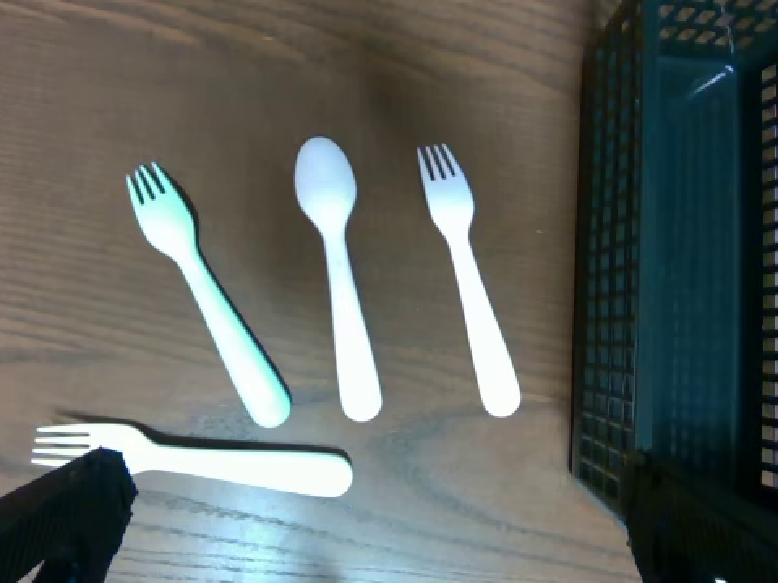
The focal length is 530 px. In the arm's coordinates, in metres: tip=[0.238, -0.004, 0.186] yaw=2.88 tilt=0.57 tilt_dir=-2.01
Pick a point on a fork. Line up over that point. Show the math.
Fork: at (448, 191)
Where the gripper would land: (328, 391)
Gap right in the picture ≈ 0.065 m
Gap up in the picture ≈ 0.112 m
Picture right, in the arm's axes = (cos(yaw), sin(yaw)) = (cos(2.88), sin(2.88)) = (-0.966, 0.259)
Picture up, in the arm's axes = (-sin(yaw), cos(yaw)) = (-0.259, -0.966)
Move = gap right × picture right + gap up × picture up = 0.065 × (-0.966, 0.259) + 0.112 × (-0.259, -0.966) = (-0.092, -0.091) m
Target = tip + move = (0.238, -0.004) + (-0.092, -0.091) = (0.146, -0.095) m
Distance to move = √((-0.092)² + (-0.091)²) = 0.129 m
Lined up already (within 0.02 m)? 0.129 ≥ 0.02, so no
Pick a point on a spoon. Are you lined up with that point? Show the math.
Spoon: at (324, 178)
Where the gripper would land: (328, 391)
Gap right in the picture ≈ -0.004 m
Gap up in the picture ≈ 0.116 m
Picture right, in the arm's axes = (cos(yaw), sin(yaw)) = (cos(2.88), sin(2.88)) = (-0.966, 0.259)
Picture up, in the arm's axes = (-sin(yaw), cos(yaw)) = (-0.259, -0.966)
Move = gap right × picture right + gap up × picture up = -0.004 × (-0.966, 0.259) + 0.116 × (-0.259, -0.966) = (-0.026, -0.113) m
Target = tip + move = (0.238, -0.004) + (-0.026, -0.113) = (0.212, -0.117) m
Distance to move = √((-0.026)² + (-0.113)²) = 0.116 m
Lined up (within 0.02 m)? 0.116 ≥ 0.02, so no
